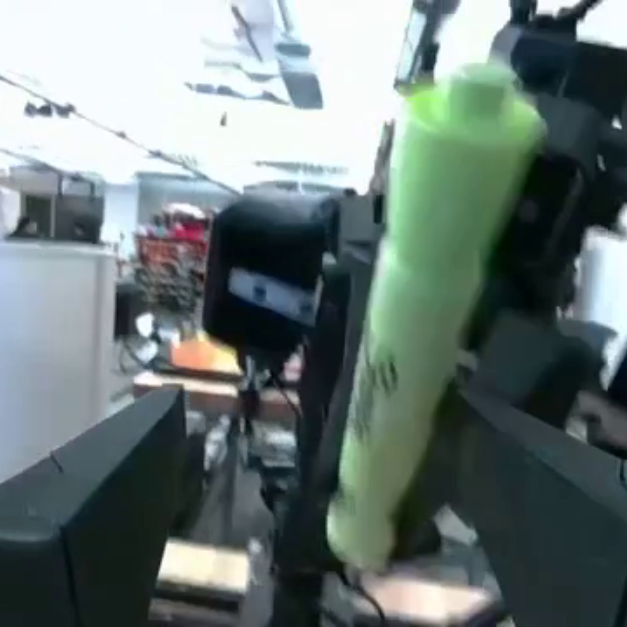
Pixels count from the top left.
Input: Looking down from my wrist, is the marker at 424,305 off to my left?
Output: No
